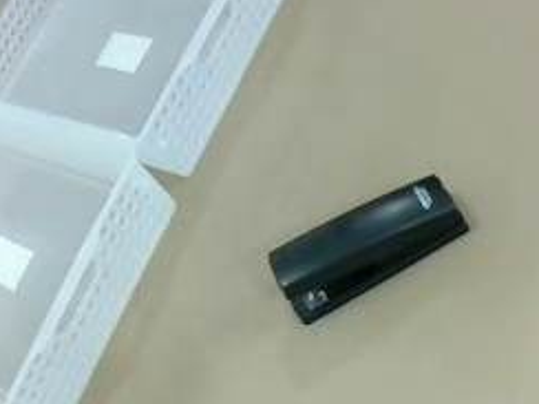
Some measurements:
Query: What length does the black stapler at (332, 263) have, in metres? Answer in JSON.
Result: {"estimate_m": 0.112}
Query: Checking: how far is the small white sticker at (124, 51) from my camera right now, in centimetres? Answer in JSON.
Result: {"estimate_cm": 68.1}
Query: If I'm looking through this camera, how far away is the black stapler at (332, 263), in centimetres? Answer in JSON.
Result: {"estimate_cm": 45.9}
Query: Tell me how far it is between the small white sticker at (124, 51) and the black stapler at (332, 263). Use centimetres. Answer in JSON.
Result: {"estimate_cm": 32.5}
